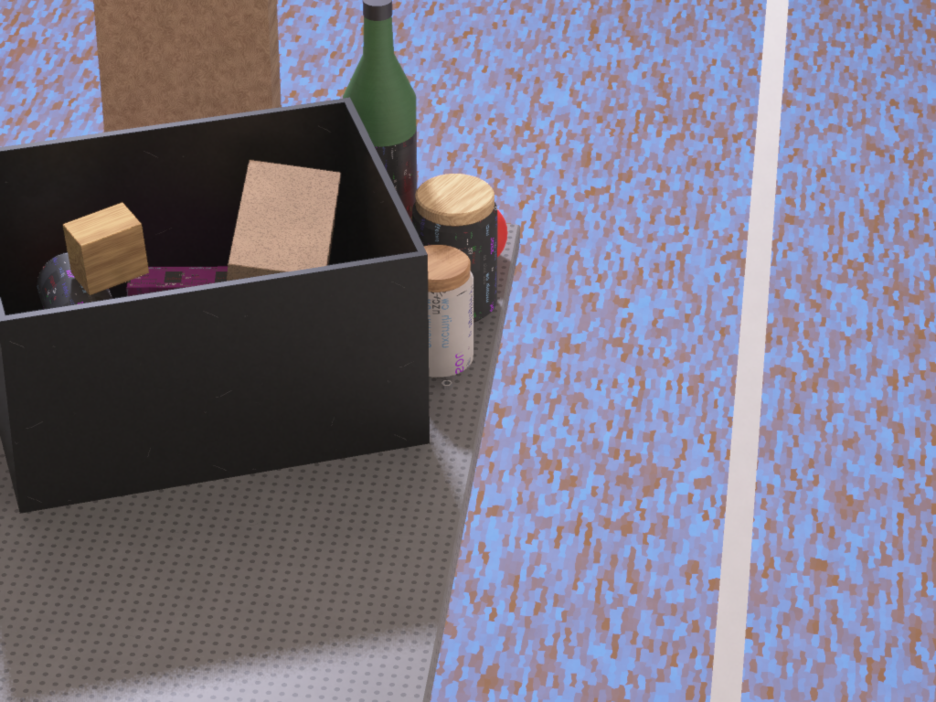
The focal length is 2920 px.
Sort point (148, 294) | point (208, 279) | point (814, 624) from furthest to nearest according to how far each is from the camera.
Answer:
point (814, 624) > point (208, 279) > point (148, 294)

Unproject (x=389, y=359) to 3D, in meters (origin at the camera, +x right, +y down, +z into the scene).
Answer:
(-0.074, 0.008, 2.765)

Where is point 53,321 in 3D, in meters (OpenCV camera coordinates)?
(-0.375, -0.027, 2.636)

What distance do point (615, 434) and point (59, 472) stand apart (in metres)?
1.758

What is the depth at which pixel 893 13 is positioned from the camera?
5.455m

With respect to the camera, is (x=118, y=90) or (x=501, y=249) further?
(x=118, y=90)

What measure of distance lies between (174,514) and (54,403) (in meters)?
0.160

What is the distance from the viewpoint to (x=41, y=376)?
2666mm

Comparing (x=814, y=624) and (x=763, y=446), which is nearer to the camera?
(x=814, y=624)

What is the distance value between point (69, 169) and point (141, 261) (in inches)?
6.52

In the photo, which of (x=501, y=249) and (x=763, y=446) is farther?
(x=763, y=446)

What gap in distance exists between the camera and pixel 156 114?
14.877ft

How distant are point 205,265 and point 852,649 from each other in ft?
4.455

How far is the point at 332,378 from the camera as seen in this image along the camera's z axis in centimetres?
275.9

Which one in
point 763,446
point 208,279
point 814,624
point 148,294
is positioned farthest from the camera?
point 763,446

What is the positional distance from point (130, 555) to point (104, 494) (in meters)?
0.090

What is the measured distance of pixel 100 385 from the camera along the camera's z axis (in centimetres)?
269.0

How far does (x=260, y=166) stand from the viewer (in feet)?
9.517

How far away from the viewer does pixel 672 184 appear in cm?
496.2

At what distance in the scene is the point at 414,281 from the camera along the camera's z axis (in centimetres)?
272.2

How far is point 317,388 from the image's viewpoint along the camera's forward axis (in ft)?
9.059

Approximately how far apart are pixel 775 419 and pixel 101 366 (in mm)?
1915

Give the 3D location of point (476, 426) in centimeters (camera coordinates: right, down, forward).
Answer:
(0.9, 7.4, 285.9)
